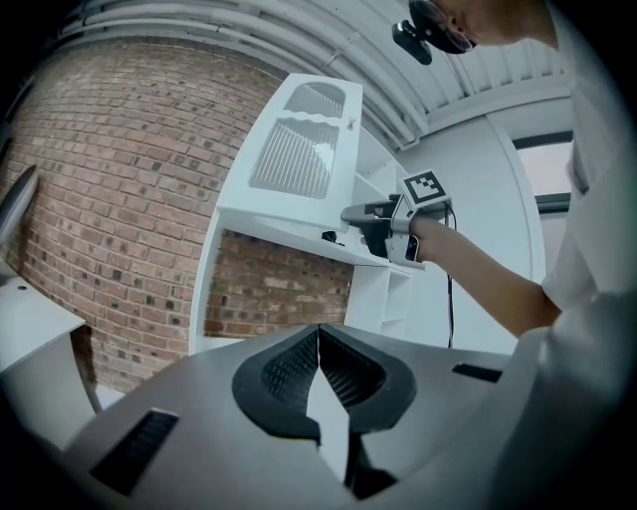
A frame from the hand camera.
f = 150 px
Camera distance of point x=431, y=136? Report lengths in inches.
Depth: 44.5in.
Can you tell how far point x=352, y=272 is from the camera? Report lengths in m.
Looks like 0.975m.
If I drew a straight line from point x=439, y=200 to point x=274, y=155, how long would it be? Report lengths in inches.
approx 14.5in
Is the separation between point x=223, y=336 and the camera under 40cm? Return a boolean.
False
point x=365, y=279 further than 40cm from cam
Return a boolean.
True
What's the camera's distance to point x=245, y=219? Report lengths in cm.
36.8cm, roughly.
